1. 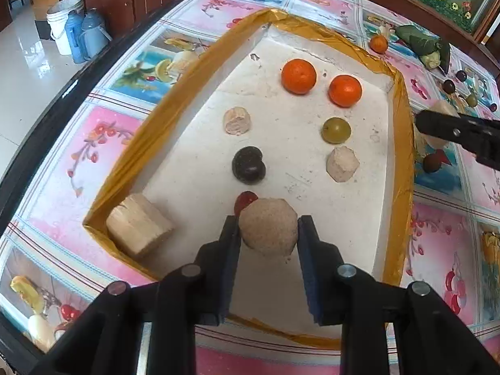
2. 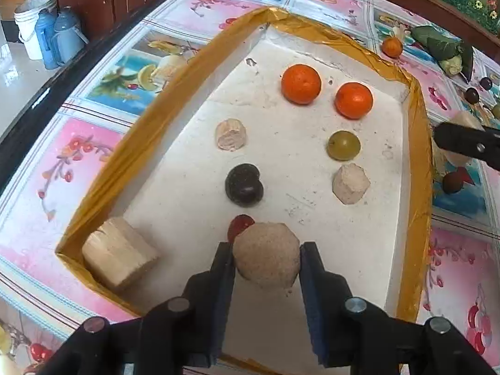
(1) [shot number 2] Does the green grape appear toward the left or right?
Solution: Right.
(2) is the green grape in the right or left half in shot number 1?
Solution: Right.
